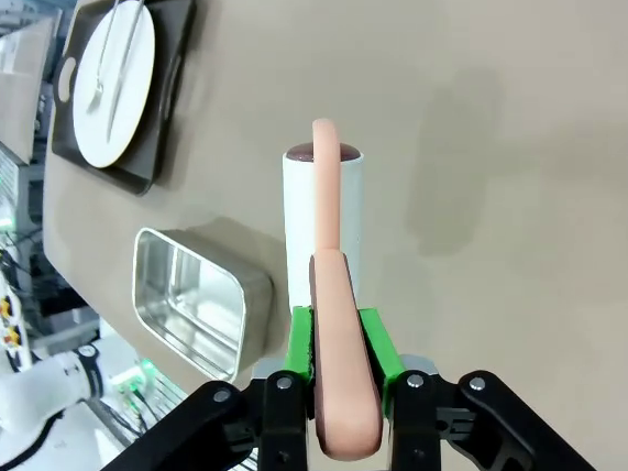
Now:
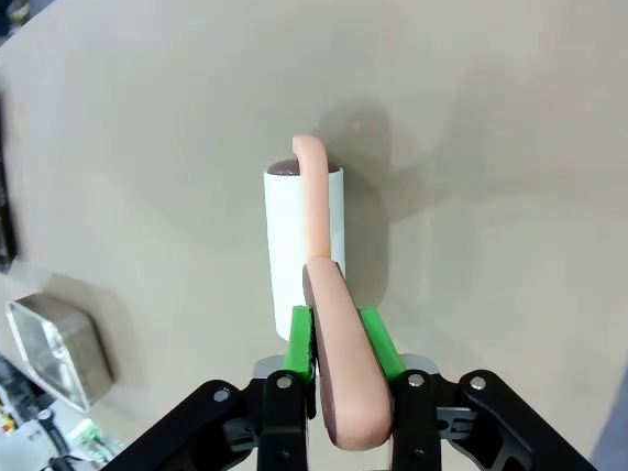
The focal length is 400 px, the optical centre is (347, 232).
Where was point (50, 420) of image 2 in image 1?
[93, 359]
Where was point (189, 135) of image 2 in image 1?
[531, 142]
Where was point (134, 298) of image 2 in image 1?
[364, 276]
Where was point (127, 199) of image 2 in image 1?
[411, 173]
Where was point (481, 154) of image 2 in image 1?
out of view
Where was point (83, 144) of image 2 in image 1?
[357, 94]
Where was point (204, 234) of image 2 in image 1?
[509, 239]
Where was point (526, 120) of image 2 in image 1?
out of view
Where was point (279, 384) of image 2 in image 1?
on the gripper
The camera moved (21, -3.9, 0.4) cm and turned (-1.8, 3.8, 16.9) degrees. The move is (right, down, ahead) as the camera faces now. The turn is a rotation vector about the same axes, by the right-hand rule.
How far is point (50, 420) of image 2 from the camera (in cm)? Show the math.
Match in image 1: (93, 359)
Lens distortion: too large to triangulate
Depth by eye ≈ 67.3 cm
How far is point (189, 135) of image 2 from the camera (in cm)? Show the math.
Match in image 1: (531, 142)
Lens distortion: too large to triangulate
Depth by eye ≈ 27.3 cm
